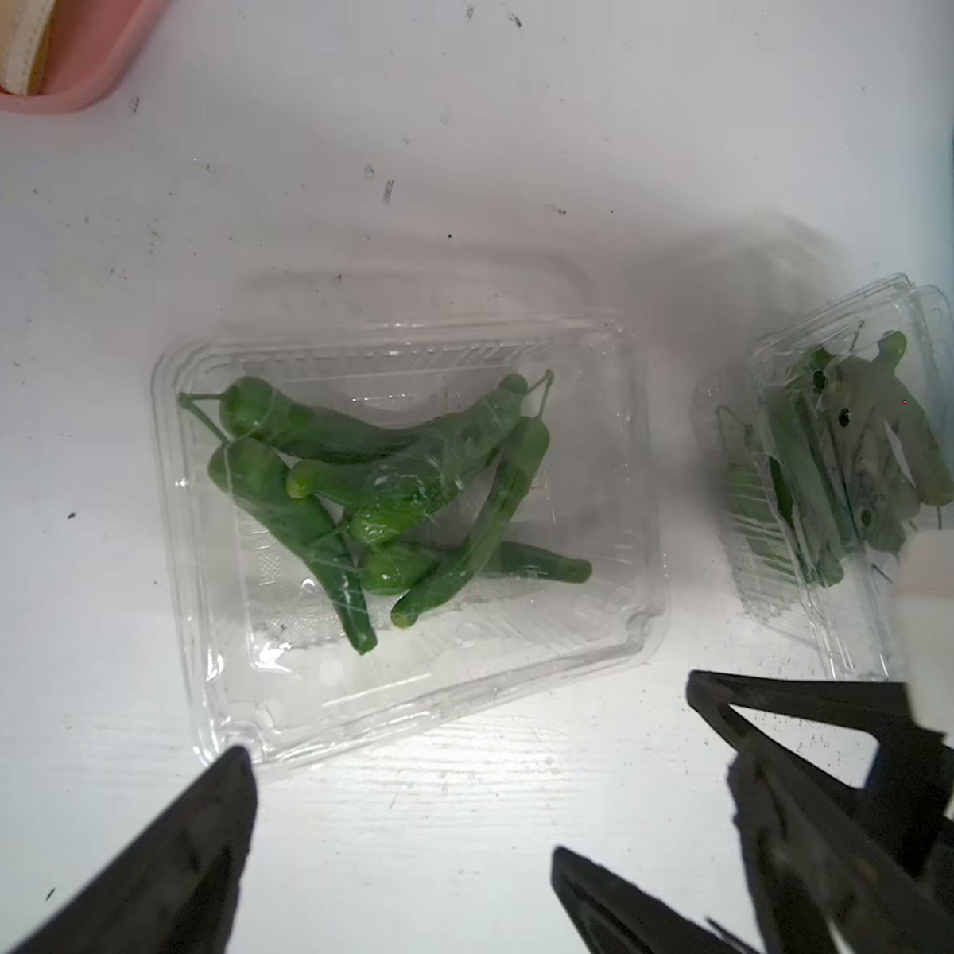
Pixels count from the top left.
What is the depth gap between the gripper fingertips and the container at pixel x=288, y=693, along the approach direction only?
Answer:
98 mm
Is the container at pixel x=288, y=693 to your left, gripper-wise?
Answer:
yes
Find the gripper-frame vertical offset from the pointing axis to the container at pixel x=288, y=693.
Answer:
92 mm down
